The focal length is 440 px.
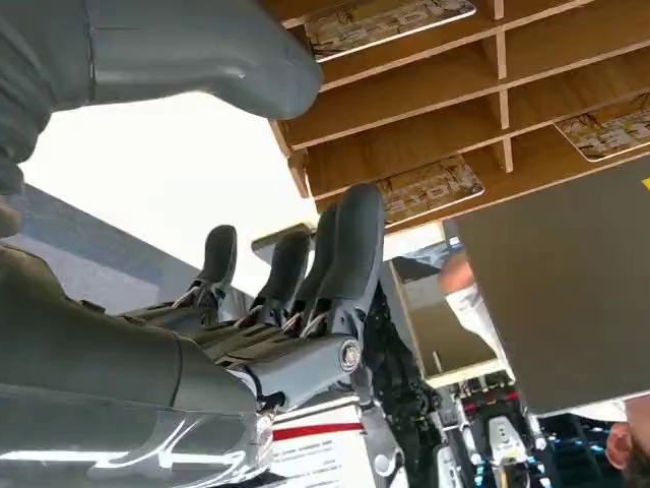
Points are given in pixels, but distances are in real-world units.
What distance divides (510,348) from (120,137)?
0.316m

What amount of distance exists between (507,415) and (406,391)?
2040 mm

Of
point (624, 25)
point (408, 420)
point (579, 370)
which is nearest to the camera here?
point (624, 25)

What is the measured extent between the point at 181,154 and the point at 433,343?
2358mm

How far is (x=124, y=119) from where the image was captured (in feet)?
1.012

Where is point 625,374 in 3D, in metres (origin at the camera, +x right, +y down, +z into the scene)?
(0.185, 0.081, 0.270)

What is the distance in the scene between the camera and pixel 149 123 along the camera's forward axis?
0.316 metres

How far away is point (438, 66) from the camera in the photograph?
20.4 cm

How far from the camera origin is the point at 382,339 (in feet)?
6.838

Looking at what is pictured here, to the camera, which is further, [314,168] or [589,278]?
[589,278]

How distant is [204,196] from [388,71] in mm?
246

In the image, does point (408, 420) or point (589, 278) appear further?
point (408, 420)

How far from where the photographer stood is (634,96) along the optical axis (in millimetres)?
202

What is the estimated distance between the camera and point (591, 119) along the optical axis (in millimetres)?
203

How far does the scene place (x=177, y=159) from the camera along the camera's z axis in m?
0.354

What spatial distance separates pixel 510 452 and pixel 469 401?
0.513 metres

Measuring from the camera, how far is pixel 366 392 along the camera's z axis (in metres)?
1.879

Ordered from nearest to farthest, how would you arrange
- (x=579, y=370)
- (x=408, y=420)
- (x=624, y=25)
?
(x=624, y=25) → (x=579, y=370) → (x=408, y=420)

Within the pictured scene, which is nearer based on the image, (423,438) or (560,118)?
(560,118)

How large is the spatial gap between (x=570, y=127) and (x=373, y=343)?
1.928 m

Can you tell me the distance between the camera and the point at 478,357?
2394mm

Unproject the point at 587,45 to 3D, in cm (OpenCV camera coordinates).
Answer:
(11.4, -8.7, 19.2)

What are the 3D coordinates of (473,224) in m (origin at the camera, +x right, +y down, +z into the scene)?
(0.124, -0.016, 0.369)
